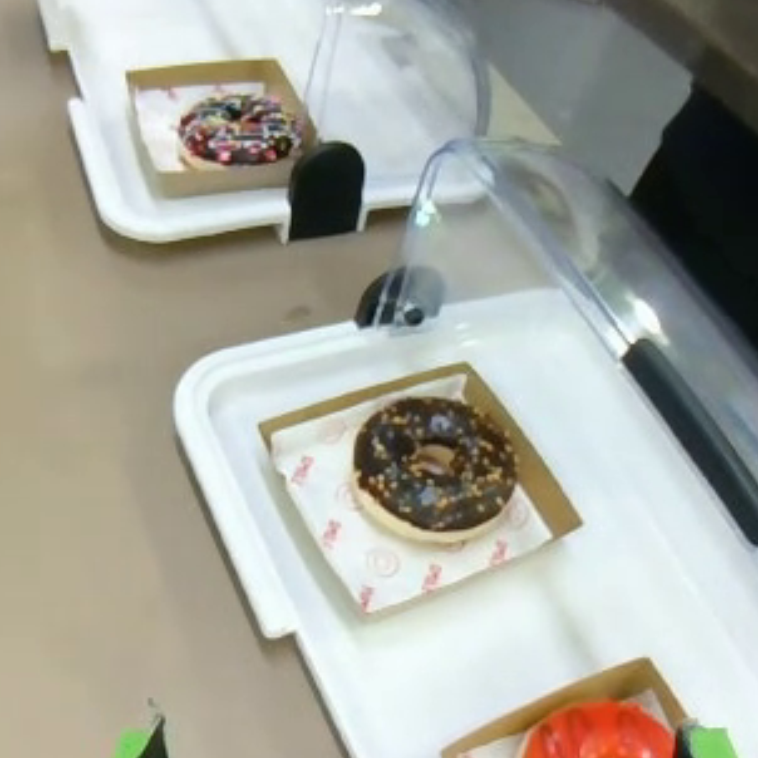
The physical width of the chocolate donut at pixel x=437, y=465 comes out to 92 mm.
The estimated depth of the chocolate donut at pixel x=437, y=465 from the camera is 506 mm.
